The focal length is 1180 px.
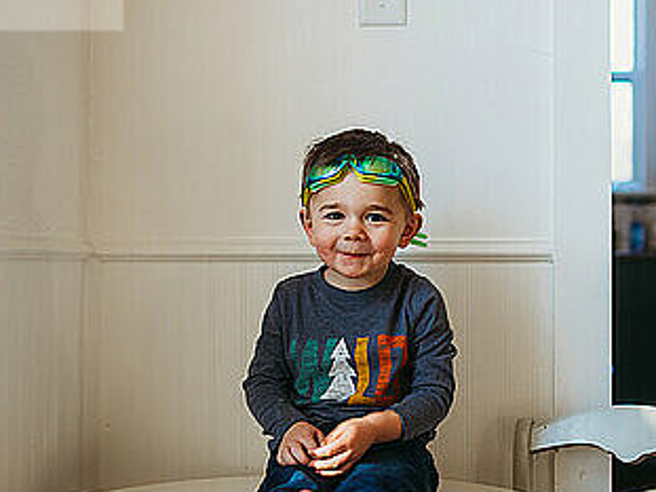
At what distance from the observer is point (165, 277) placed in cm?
196

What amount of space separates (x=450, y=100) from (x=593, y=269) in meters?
0.36

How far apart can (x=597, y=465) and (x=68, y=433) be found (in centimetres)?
83

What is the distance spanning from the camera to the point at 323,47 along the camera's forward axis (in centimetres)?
193

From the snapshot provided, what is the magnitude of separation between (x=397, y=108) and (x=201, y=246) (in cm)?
39

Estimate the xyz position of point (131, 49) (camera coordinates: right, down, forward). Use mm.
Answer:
(-317, -318, 1975)

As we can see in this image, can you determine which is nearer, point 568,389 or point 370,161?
point 370,161

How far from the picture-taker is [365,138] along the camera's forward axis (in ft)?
5.21

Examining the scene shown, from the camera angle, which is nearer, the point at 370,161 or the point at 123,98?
the point at 370,161

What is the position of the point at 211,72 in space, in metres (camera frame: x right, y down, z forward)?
(-0.19, -0.28, 1.96)

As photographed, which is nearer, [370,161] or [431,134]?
[370,161]

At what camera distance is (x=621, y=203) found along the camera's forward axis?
17.4 ft

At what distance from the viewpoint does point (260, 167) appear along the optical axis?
194 centimetres

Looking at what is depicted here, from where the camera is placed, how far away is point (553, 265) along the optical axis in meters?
1.84

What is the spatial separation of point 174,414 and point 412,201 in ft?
2.01

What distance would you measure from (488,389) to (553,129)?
43 cm

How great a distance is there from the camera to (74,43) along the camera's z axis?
1.91 meters

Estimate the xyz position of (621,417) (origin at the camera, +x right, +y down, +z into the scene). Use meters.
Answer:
(0.43, 0.25, 1.68)

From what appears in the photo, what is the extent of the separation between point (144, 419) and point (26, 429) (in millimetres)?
280

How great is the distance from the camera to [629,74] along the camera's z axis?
211 inches

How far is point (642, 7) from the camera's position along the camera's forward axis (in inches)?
207
